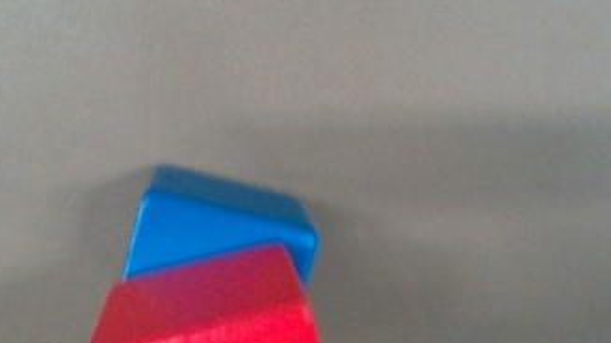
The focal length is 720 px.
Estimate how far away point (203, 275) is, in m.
0.179
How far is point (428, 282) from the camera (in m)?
0.247
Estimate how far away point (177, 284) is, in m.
0.176
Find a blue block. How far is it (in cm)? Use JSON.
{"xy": [194, 215], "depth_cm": 19.2}
